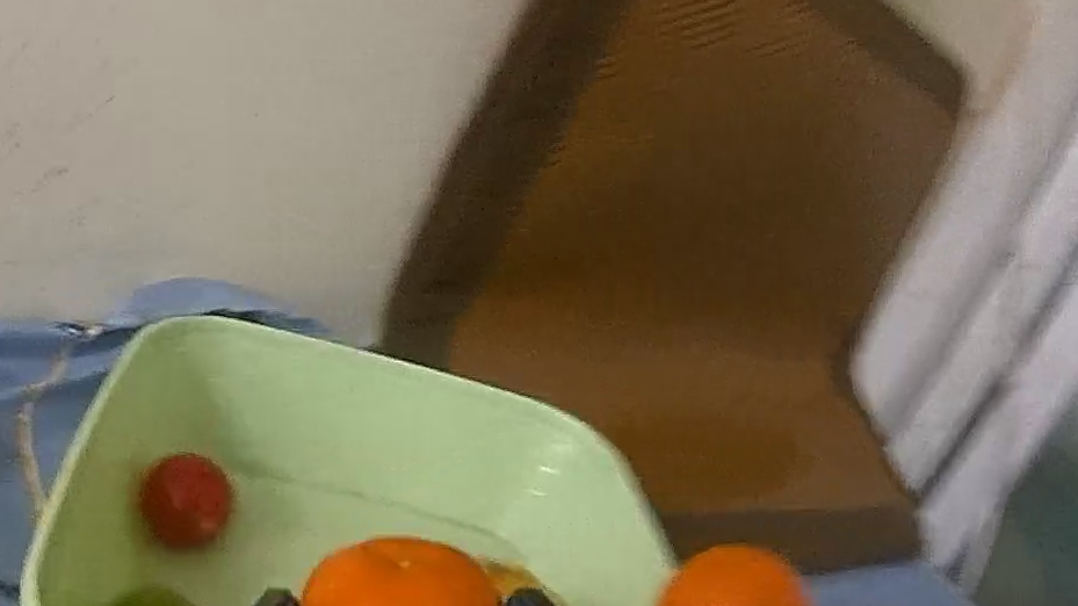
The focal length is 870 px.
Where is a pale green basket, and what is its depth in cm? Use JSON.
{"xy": [338, 446], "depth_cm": 31.1}
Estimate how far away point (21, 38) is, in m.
0.249
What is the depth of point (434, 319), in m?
0.377
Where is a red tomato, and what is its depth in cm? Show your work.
Location: (183, 489)
Edges: (186, 454), (186, 548)
Apparent size = 548 − 454 = 94 px
True size ≈ 2.9 cm
Depth = focal length × true size ÷ apparent size = 870 × 2.9 ÷ 94 = 26.8 cm
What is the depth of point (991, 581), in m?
0.512
